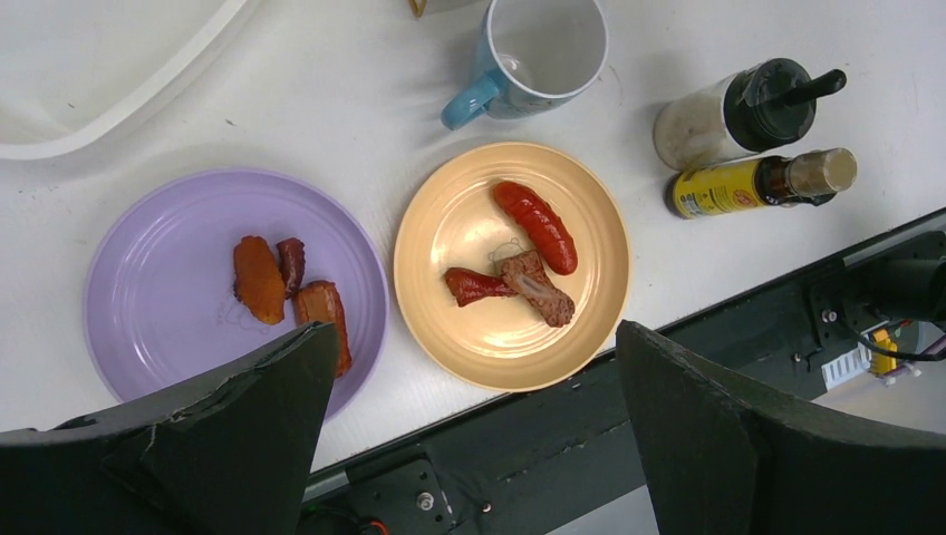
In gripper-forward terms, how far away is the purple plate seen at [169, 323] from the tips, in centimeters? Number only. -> 10.8
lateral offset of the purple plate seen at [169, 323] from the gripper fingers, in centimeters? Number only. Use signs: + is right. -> -22.1
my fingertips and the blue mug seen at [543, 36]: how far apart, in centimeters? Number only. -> 28.6
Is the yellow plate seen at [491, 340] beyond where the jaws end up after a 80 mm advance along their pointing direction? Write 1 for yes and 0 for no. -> 1
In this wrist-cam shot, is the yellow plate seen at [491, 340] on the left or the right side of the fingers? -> right
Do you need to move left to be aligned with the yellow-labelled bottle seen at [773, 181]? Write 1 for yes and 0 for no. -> 0
